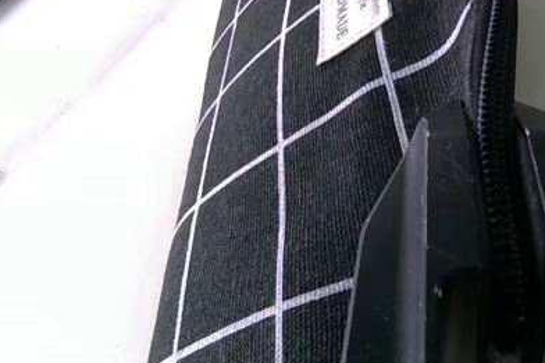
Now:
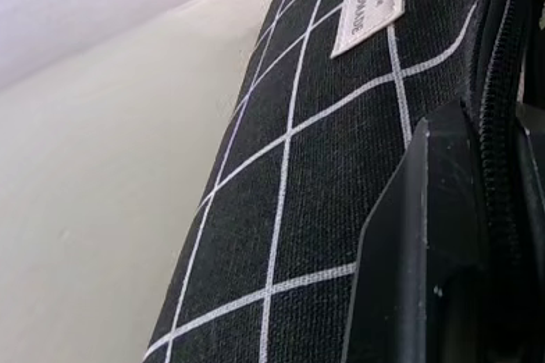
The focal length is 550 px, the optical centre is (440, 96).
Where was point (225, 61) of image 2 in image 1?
out of view
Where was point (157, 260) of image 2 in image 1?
hidden
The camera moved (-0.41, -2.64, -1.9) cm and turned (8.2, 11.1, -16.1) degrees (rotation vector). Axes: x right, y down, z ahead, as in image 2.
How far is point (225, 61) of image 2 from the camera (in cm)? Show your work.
Match in image 1: out of view, so can't triangulate
Depth by eye ≈ 25.6 cm
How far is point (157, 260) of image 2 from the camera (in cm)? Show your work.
Match in image 1: hidden, so can't triangulate
Depth by eye ≈ 17.4 cm
